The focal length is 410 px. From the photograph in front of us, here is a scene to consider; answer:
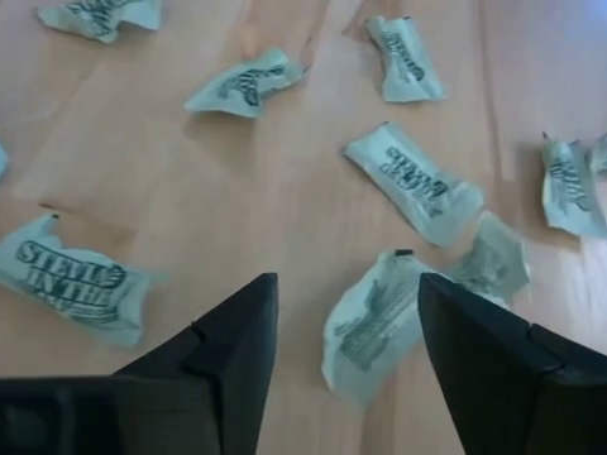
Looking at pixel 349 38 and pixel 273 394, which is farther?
pixel 349 38

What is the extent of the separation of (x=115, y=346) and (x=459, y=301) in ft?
0.324

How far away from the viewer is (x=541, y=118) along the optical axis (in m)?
0.228

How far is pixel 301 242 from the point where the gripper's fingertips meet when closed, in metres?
0.051

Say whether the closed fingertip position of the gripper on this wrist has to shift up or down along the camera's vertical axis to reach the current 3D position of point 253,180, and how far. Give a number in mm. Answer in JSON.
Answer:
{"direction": "up", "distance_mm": 36}

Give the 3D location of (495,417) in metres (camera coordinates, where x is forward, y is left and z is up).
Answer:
(0.073, -0.035, -0.034)

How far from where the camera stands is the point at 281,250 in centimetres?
15.2

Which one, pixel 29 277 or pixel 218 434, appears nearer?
pixel 218 434

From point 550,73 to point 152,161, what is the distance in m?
0.244

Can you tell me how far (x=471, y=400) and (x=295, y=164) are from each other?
11.4 centimetres

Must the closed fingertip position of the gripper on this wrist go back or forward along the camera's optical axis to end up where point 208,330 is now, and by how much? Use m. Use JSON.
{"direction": "back", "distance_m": 0.034}

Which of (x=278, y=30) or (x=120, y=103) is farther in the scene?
(x=278, y=30)

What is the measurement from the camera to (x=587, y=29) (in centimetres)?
29.1

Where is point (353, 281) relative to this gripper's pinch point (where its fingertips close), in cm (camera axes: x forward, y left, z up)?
(4.4, -0.4, -0.2)

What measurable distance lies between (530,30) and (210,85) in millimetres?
228

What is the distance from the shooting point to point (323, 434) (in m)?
0.126

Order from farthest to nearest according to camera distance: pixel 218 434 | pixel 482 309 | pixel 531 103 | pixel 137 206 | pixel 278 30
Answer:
1. pixel 531 103
2. pixel 278 30
3. pixel 137 206
4. pixel 482 309
5. pixel 218 434

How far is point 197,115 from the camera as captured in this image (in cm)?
17.1

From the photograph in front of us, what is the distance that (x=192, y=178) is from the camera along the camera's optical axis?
0.515 ft

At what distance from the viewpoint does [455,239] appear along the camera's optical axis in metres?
0.173

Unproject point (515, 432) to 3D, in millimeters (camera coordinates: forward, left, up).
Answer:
(67, -35, -34)

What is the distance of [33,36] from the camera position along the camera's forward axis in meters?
0.170

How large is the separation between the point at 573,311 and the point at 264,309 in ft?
0.493

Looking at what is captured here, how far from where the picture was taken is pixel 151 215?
146mm

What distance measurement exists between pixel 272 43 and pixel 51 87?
0.099 m

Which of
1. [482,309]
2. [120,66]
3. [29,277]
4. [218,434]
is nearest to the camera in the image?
[218,434]

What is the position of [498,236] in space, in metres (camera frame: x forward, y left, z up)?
(0.158, -0.077, -0.004)
